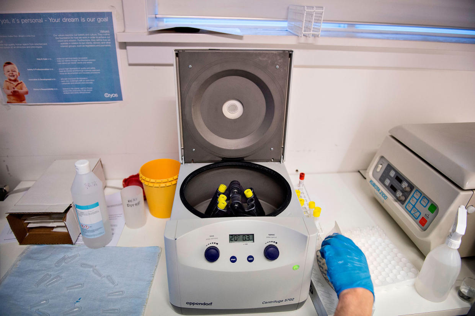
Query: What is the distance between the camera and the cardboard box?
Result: roughly 35.3 in
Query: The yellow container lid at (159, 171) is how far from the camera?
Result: roughly 43.0 in
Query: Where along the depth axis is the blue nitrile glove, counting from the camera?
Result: roughly 29.5 in
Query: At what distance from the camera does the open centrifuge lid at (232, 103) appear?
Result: roughly 35.9 in
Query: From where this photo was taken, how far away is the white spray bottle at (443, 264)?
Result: roughly 29.9 in
